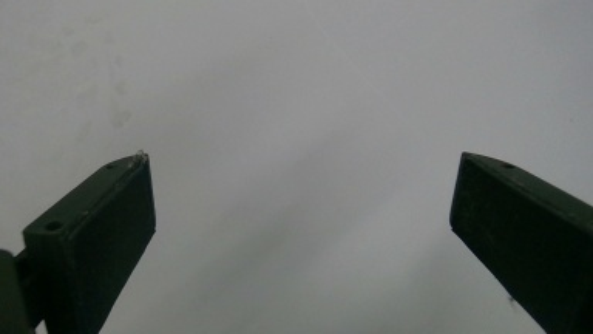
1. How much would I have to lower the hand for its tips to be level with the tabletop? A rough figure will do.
2 inches
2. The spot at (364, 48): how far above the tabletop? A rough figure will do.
0 inches
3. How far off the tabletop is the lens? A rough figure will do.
6 inches
